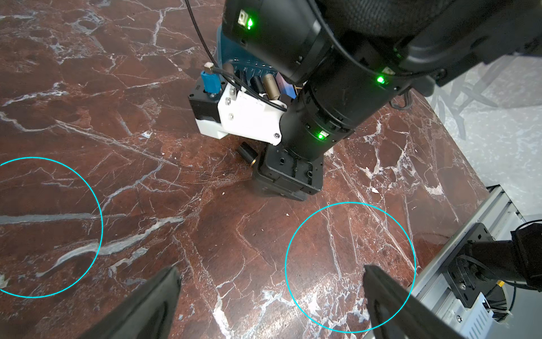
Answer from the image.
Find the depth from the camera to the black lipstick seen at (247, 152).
~0.276 m
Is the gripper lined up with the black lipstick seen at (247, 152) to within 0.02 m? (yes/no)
no
